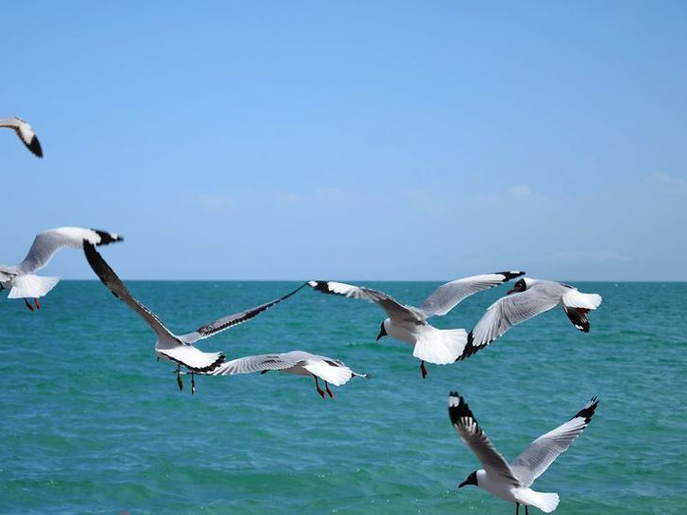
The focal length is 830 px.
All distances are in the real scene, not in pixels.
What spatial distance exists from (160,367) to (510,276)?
17.2m

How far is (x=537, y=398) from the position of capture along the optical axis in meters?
18.6

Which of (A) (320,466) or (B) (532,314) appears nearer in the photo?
(B) (532,314)

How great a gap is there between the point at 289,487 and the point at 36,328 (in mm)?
27027

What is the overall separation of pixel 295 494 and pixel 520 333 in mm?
25563

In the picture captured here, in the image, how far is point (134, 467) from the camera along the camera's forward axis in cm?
1289

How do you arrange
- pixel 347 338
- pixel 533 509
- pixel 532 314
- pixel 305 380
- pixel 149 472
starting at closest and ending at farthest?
pixel 532 314, pixel 533 509, pixel 149 472, pixel 305 380, pixel 347 338

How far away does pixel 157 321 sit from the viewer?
6426 millimetres

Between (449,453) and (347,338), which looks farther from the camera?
(347,338)

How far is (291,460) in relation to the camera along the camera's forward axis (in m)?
13.5

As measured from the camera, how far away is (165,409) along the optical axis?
17.4m

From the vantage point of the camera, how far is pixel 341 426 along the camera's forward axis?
15.7 meters

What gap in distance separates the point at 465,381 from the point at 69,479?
11.5m

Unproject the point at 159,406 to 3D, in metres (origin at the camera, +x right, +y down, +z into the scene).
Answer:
(-3.94, 3.18, 17.71)

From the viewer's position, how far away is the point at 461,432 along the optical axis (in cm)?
618

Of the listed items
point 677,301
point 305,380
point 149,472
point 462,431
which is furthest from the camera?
point 677,301

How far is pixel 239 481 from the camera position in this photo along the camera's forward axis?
12.4 metres

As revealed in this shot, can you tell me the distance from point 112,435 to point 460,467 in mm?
6363

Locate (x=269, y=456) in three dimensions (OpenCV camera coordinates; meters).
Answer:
(-1.22, 3.28, 13.70)

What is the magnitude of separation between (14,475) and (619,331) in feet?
95.9

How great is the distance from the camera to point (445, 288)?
808 cm

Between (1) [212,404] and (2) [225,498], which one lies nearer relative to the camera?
(2) [225,498]

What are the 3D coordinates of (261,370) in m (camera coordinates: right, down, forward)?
(-0.71, 0.98, 7.26)
